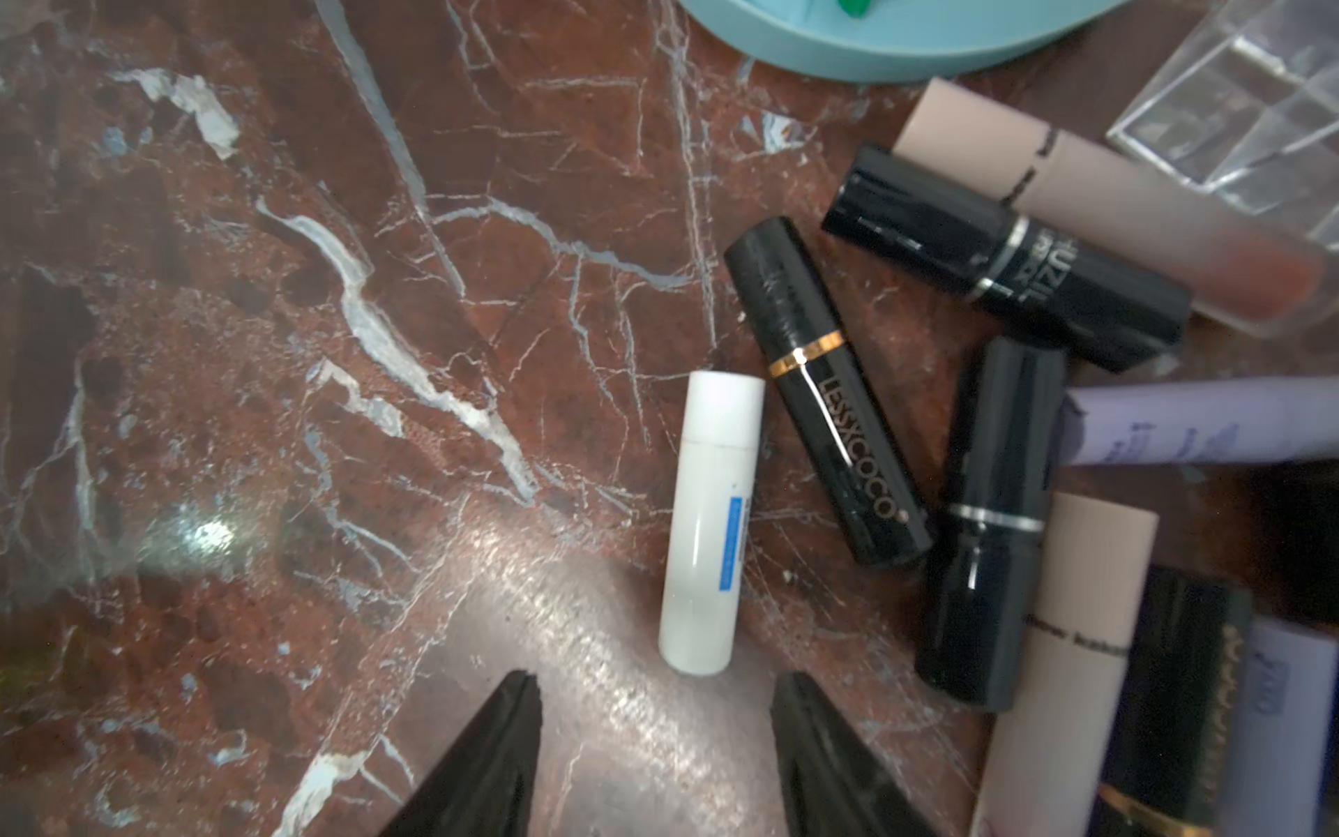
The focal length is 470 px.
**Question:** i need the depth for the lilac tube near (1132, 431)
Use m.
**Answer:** about 0.100 meters

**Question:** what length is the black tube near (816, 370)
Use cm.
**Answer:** about 7.9 centimeters

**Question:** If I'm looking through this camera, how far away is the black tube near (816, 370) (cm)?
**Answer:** about 10.7 centimeters

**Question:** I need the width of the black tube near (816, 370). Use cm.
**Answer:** about 1.8 centimeters

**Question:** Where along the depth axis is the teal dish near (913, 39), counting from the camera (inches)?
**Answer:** about 4.6 inches

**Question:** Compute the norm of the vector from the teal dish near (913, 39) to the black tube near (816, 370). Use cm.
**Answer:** about 8.3 centimeters

